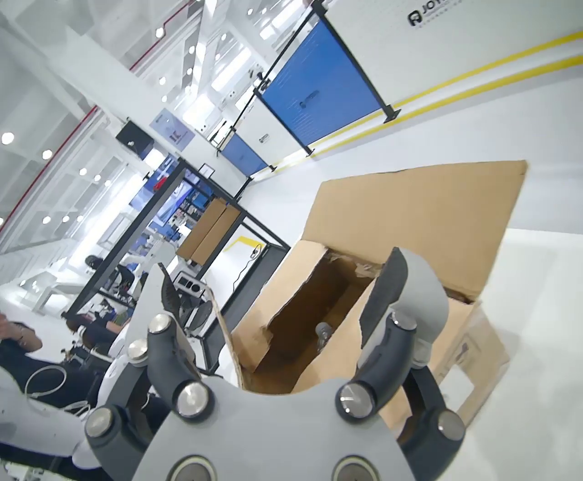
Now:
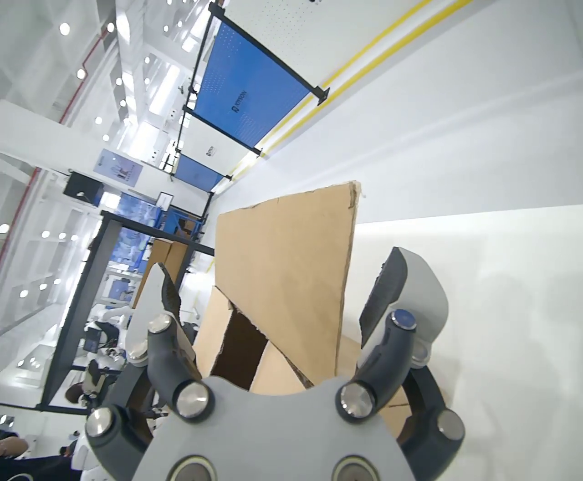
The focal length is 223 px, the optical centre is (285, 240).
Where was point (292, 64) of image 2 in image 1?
[368, 79]
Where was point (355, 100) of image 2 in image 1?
[420, 128]
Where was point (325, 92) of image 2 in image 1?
[395, 112]
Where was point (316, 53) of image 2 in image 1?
[395, 75]
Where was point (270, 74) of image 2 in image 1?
[345, 82]
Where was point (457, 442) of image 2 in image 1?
on the gripper
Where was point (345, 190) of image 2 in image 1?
[519, 167]
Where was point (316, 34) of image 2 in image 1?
[401, 58]
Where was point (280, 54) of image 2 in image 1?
[361, 67]
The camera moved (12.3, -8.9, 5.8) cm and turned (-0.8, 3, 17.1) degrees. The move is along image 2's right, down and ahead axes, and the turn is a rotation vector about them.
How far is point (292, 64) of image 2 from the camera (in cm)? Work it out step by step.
Match in image 1: (368, 79)
Lens distortion: too large to triangulate
Depth by eye ≈ 177.5 cm
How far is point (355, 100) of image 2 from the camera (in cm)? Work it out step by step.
Match in image 1: (420, 128)
Lens distortion: too large to triangulate
Depth by eye ≈ 160.0 cm
